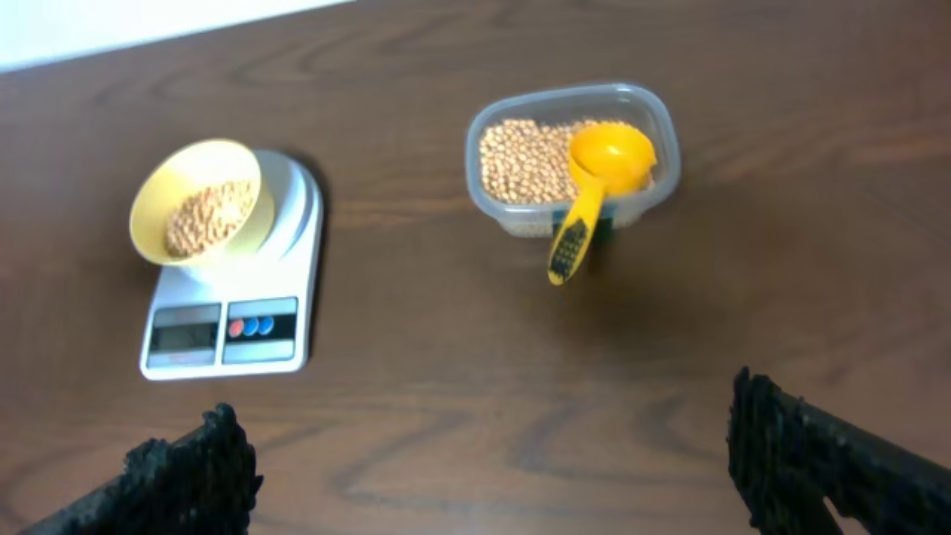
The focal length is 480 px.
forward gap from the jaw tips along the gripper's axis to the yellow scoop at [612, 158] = 11.9 in
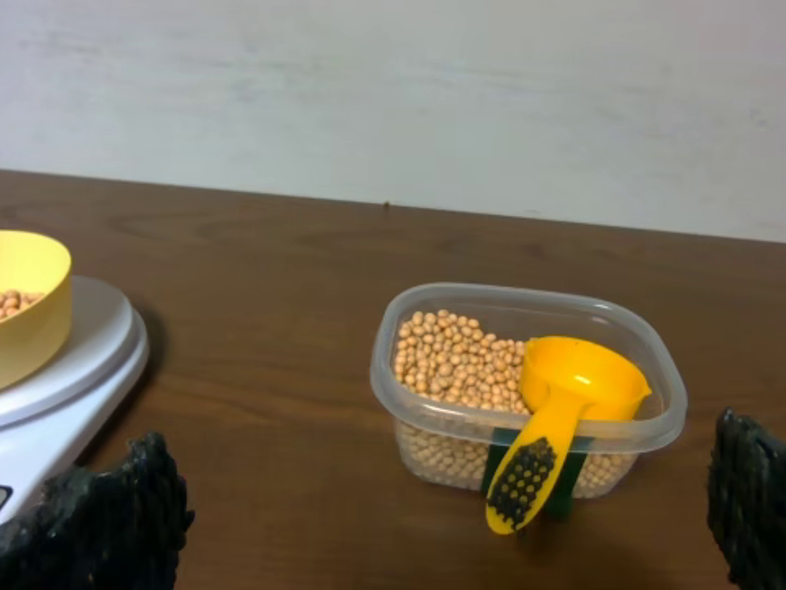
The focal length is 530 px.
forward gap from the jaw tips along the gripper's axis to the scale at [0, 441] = 5.3 in
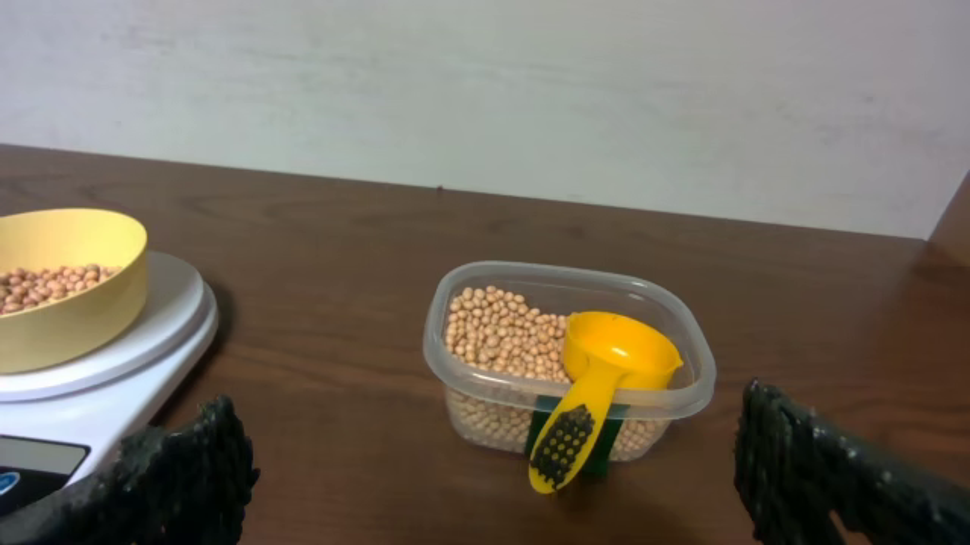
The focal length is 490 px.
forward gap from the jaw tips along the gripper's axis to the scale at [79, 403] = 5.4 in
